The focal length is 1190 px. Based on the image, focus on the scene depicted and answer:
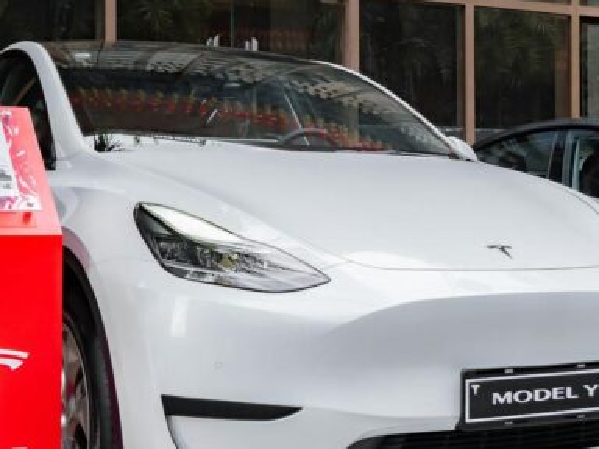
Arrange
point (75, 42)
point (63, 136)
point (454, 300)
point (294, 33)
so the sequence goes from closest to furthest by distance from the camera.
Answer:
point (454, 300)
point (63, 136)
point (75, 42)
point (294, 33)

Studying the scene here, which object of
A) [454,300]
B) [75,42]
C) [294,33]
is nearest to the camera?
[454,300]

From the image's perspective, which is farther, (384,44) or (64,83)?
(384,44)

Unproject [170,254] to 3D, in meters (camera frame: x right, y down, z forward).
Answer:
(-0.34, 0.08, 3.10)

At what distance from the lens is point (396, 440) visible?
3.00 meters

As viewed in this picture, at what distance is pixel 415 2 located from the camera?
9.73m

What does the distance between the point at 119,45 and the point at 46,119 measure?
67cm

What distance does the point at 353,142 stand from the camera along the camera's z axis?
14.2ft

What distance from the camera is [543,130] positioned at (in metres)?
6.85

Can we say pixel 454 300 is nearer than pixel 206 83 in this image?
Yes

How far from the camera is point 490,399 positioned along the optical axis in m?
3.05

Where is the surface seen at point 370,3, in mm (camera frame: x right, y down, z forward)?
(572, -1781, 9558)

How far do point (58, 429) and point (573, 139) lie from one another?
4.16 meters

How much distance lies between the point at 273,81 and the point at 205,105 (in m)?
0.44

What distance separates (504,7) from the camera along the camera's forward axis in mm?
10153

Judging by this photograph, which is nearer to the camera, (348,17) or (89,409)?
(89,409)

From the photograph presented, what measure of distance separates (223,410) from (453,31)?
7.44 meters

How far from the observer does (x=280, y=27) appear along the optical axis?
9.22 metres

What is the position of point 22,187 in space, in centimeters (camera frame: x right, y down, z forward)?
(-75, -10, 319)

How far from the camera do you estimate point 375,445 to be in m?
2.98

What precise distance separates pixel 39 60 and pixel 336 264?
1.87 metres

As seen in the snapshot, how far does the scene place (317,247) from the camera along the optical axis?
122 inches

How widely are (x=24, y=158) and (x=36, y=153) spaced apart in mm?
52
